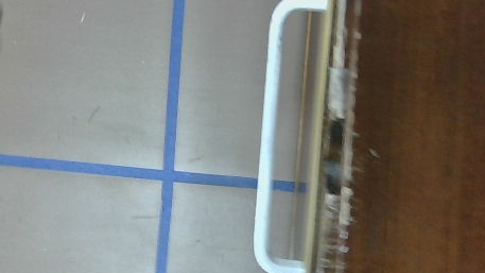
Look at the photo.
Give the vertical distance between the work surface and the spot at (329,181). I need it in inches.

7.7 inches.

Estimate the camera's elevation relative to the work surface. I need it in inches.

17.5 inches.

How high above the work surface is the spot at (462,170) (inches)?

8.3 inches.

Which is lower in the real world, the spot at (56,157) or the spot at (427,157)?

The spot at (56,157).

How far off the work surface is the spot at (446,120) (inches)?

8.3 inches.

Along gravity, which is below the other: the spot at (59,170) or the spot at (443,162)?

The spot at (59,170).

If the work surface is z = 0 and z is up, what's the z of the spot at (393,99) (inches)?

8.3 inches.

